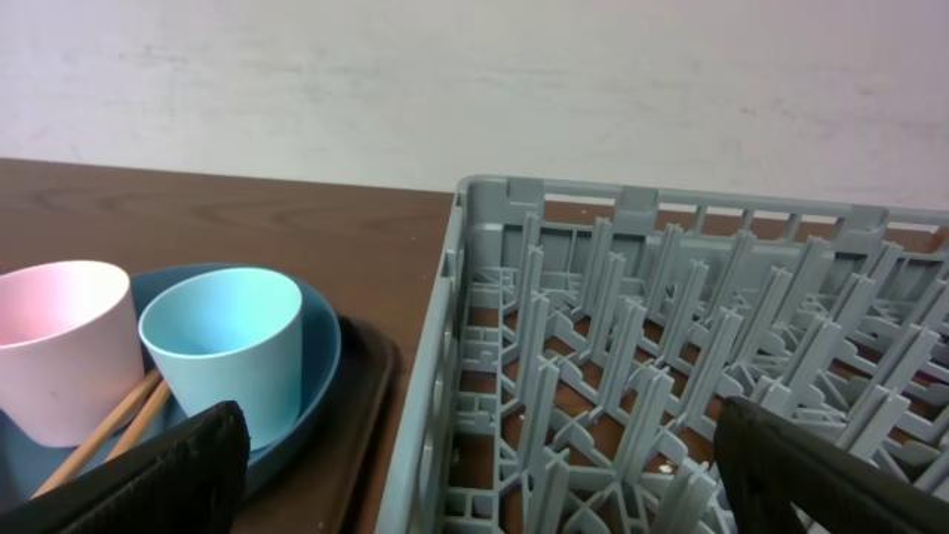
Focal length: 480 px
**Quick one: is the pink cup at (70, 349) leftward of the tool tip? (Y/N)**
Y.

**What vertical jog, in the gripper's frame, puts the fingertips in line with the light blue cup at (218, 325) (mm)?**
Down 76 mm.

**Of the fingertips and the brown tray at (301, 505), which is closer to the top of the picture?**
The fingertips.

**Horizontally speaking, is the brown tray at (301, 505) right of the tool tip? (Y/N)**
N.

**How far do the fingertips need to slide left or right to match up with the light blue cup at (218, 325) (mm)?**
Left 147 mm.

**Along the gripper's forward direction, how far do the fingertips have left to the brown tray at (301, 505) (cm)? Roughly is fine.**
~10 cm.

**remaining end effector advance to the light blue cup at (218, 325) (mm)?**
~166 mm.

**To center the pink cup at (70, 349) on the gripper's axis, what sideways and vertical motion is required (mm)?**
Left 191 mm, then down 60 mm.

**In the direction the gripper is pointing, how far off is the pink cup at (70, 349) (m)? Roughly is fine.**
~0.12 m.

